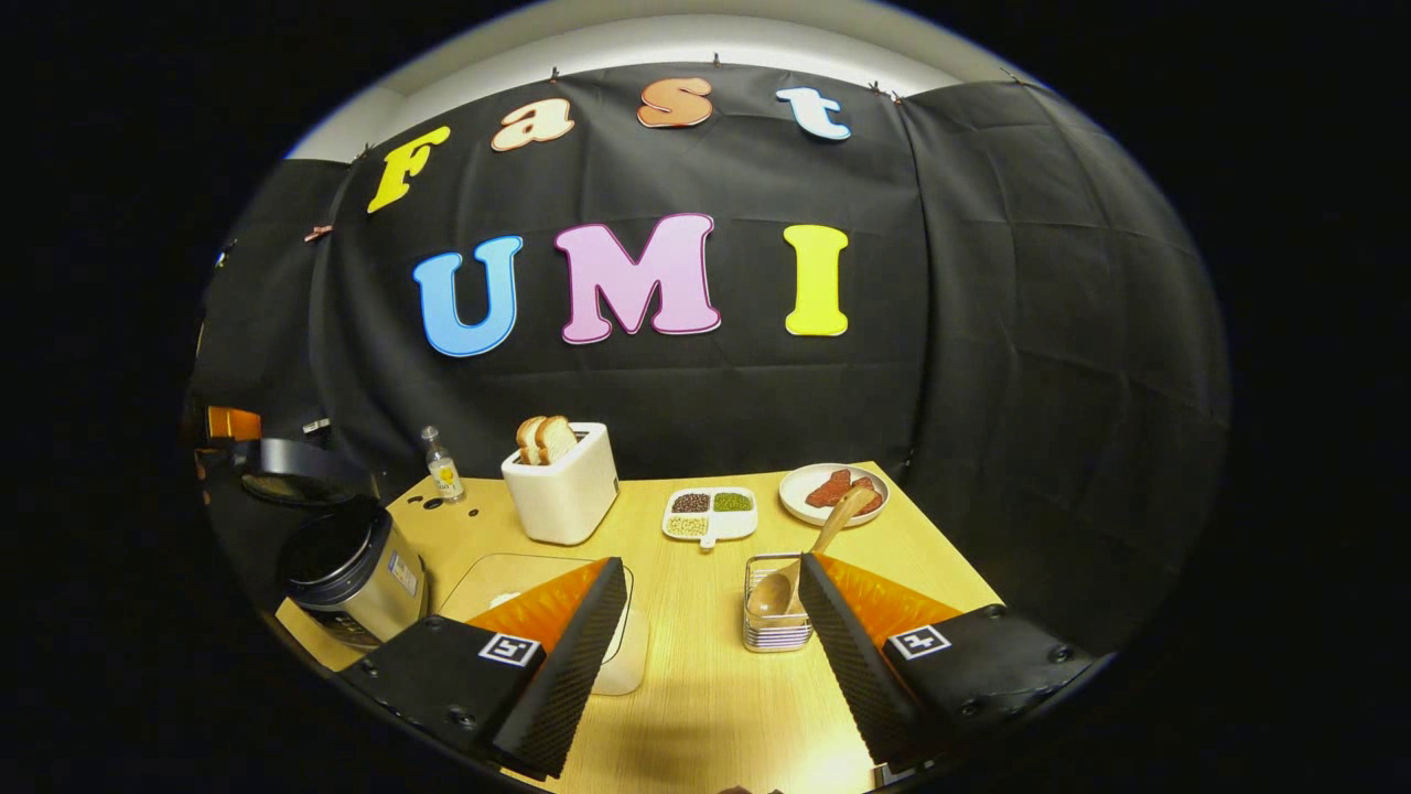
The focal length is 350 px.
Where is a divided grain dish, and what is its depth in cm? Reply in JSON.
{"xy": [711, 513], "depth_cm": 58.5}
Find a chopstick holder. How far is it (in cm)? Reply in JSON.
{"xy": [776, 640], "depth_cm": 28.6}
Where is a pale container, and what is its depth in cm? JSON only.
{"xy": [628, 645], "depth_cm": 29.1}
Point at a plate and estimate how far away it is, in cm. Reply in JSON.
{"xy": [796, 492], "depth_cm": 62.8}
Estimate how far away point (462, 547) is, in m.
0.48
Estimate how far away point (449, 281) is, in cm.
64.7
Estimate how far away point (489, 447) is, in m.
0.79
